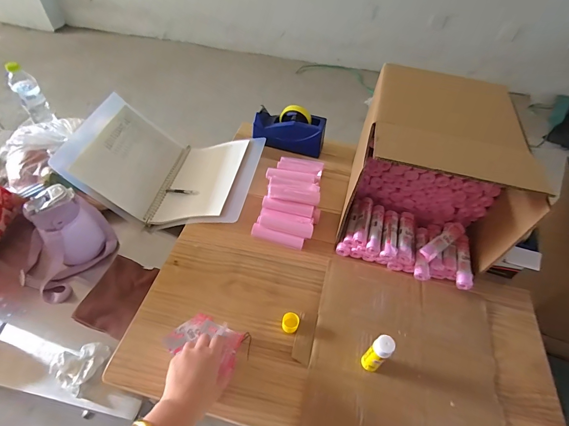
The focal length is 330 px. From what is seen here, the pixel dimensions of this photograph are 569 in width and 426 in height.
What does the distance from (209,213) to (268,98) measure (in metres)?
1.503

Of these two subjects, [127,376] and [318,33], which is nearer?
[127,376]

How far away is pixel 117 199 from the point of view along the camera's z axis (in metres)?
0.814

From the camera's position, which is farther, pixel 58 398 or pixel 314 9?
pixel 314 9

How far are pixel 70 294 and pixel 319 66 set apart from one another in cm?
209.9

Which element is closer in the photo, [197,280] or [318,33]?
[197,280]

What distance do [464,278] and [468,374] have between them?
0.580 ft

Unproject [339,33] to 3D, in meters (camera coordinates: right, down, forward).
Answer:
(0.368, -1.194, 2.162)

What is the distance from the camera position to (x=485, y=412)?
55.8 centimetres

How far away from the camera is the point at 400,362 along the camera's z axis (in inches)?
23.53

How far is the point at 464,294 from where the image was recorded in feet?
2.258

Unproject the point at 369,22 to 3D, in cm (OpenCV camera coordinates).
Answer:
(53.7, -120.2, 205.4)

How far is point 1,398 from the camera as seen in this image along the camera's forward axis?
0.988m

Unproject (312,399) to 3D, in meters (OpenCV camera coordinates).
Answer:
(0.046, 0.315, 0.554)

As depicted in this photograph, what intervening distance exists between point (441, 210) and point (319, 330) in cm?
37.8

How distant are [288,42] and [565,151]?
72.85 inches

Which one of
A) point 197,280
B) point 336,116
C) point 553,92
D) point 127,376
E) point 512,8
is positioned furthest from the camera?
point 553,92

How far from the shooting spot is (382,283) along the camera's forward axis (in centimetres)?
70.0

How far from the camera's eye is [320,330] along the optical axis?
0.628 m

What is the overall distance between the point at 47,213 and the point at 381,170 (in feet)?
2.252

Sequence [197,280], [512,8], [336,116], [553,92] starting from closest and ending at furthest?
[197,280] → [336,116] → [512,8] → [553,92]

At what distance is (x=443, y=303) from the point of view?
678 millimetres

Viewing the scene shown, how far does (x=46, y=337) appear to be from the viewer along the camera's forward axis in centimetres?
65.5
